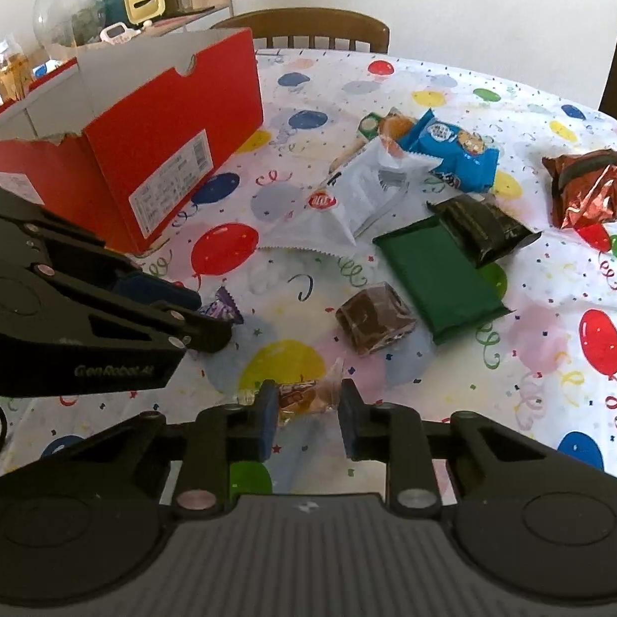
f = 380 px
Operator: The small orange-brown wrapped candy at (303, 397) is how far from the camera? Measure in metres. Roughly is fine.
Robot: Depth: 0.14 m.
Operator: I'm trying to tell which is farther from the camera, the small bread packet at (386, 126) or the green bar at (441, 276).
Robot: the small bread packet
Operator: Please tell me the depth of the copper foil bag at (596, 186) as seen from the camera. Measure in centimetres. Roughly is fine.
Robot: It's roughly 22 cm from the lens.
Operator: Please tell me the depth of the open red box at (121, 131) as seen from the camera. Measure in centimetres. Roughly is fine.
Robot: It's 19 cm away.
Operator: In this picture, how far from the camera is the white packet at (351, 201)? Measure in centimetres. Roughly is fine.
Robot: The depth is 22 cm.
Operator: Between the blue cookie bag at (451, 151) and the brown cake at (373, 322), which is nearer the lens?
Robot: The brown cake.
